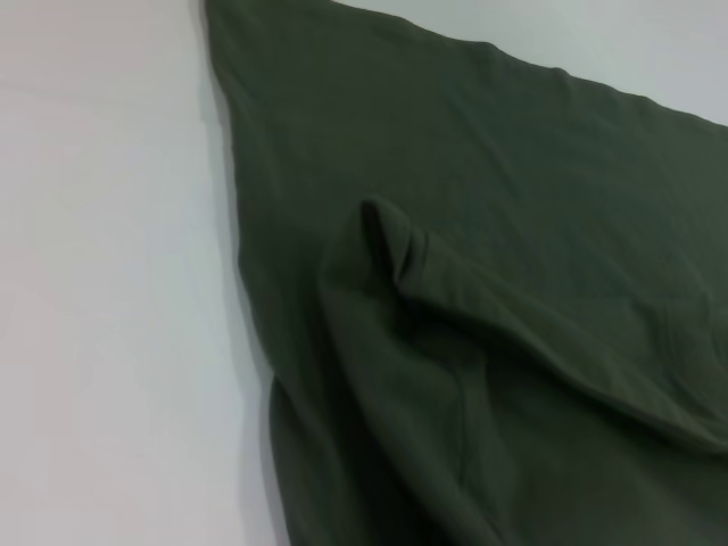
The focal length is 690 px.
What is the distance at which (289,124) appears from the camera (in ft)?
1.086

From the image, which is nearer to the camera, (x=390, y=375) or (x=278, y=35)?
(x=390, y=375)

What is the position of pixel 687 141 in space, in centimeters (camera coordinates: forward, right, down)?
(51.9, 24.5, -10.1)

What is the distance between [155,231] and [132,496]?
10.1 cm

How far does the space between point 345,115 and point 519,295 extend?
0.129 metres

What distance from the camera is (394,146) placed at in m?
0.356

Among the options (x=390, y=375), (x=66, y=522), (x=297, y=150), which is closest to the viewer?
(x=66, y=522)

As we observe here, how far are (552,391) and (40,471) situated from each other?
0.191 meters

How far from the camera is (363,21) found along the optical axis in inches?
16.77

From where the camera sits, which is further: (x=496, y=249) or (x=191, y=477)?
(x=496, y=249)

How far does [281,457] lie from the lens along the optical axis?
21.7cm

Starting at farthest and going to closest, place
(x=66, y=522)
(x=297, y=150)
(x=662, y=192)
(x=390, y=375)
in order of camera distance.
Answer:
(x=662, y=192) → (x=297, y=150) → (x=390, y=375) → (x=66, y=522)

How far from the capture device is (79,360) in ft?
0.692

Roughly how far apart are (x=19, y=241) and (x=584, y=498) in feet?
0.708

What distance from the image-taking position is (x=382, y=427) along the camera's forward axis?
0.236 metres

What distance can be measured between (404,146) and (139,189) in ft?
0.482

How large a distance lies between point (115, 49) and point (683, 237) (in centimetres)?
33.1

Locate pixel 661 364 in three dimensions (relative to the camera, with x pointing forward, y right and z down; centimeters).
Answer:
(32.7, 14.3, 4.1)

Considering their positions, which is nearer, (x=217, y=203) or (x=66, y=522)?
(x=66, y=522)

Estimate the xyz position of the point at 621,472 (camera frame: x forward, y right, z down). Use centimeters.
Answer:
(27.1, 10.3, 7.6)

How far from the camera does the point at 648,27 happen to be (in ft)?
2.179

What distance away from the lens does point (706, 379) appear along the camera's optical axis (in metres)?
0.334

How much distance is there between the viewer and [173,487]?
198 millimetres
